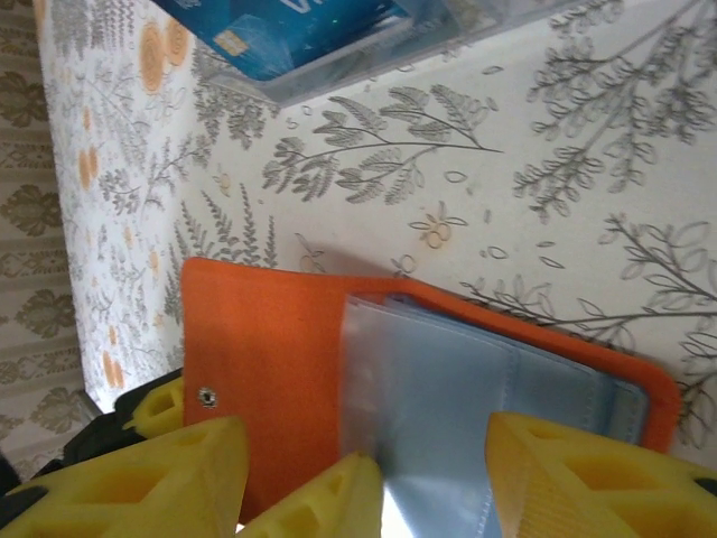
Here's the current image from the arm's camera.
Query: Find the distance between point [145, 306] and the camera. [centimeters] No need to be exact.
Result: 33 centimeters
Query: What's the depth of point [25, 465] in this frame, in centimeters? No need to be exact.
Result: 59 centimeters
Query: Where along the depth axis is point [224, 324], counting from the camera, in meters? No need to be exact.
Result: 0.15 meters
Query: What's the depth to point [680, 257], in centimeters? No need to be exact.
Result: 8 centimeters
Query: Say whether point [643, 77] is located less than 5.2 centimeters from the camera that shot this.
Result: no
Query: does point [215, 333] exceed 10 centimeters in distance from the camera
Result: yes
